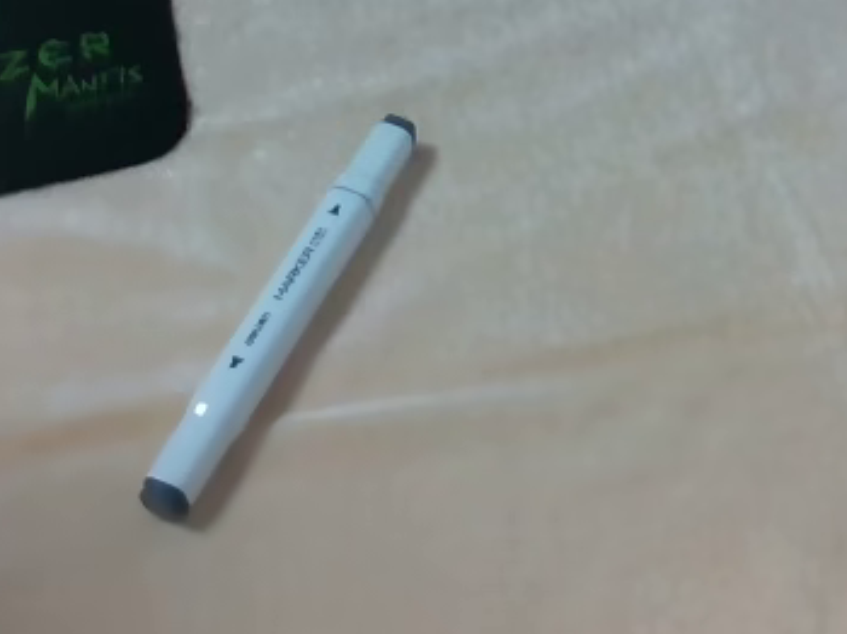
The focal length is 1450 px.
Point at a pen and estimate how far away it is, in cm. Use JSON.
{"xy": [284, 318], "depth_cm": 42.5}
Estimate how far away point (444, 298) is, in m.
0.443
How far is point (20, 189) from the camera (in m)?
0.479
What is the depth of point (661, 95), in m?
0.493
